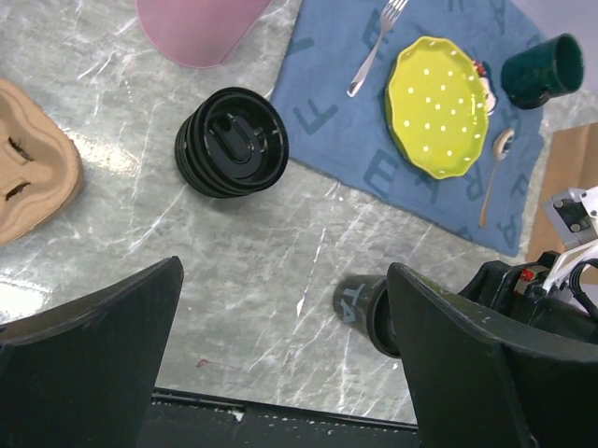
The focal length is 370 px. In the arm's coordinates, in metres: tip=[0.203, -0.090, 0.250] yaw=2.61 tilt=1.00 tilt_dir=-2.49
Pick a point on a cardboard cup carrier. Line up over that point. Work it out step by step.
Cardboard cup carrier: at (29, 177)
Where the gripper would land: (169, 246)
Error right in the image ≈ -0.112 m
Error up in the image ≈ 0.057 m
Image right, in the arm's axes = (cos(yaw), sin(yaw)) = (cos(2.61), sin(2.61)) = (-0.862, 0.507)
Image up, in the arm's axes = (-sin(yaw), cos(yaw)) = (-0.507, -0.862)
Move = error right × image right + error up × image up = -0.112 × (-0.862, 0.507) + 0.057 × (-0.507, -0.862) = (0.068, -0.106) m
Target = tip + move = (0.203, -0.090) + (0.068, -0.106) = (0.271, -0.196) m
Length of the move = √(0.068² + (-0.106)²) = 0.126 m
Already lined up (within 0.02 m)? 0.126 ≥ 0.02, so no
